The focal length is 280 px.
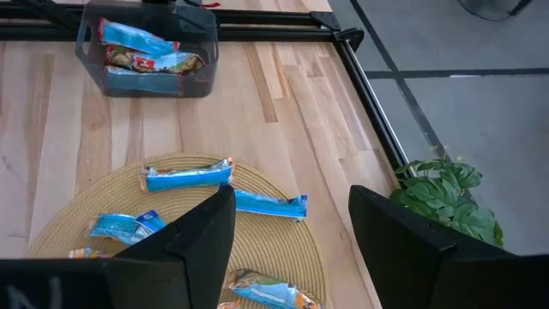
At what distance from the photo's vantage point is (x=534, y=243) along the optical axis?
1508mm

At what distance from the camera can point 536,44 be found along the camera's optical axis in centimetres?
262.5

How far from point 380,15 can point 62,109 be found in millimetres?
2488

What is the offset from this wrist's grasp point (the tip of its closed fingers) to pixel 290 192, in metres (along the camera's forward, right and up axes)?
(0.319, 0.017, -0.044)

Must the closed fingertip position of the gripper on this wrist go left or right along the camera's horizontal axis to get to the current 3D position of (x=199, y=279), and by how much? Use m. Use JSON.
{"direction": "left", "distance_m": 0.028}

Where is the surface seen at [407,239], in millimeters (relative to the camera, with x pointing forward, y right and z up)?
(70, 34, -22)

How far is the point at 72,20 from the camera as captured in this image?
45.4 cm

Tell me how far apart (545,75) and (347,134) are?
297.9cm

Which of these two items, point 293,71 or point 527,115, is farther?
point 527,115

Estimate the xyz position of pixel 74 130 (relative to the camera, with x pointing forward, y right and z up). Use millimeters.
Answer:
(403, -289, 32)

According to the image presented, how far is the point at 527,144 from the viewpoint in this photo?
1.905 m

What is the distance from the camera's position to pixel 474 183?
38.1 centimetres

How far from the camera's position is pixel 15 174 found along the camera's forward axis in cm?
35.8

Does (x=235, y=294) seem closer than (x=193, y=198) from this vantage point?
Yes

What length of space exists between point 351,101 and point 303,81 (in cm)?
10.3

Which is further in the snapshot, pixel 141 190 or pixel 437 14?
pixel 437 14

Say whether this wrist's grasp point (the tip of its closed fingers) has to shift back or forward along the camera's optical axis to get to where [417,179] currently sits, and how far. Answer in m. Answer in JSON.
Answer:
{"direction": "forward", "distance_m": 0.247}

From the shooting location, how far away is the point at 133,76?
42.2 cm

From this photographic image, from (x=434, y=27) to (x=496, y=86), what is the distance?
2.303 ft

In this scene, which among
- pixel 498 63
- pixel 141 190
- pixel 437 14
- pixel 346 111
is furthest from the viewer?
pixel 437 14

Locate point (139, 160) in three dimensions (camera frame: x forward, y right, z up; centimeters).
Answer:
(40.2, -19.2, -1.2)

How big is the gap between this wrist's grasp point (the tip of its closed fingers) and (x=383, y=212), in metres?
0.035

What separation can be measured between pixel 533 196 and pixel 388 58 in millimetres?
1263

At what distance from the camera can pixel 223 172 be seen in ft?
1.283

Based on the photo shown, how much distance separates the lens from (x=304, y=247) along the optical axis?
388mm

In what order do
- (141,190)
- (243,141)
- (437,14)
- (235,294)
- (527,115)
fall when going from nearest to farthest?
(235,294), (141,190), (243,141), (527,115), (437,14)

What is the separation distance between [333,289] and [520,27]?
3608mm
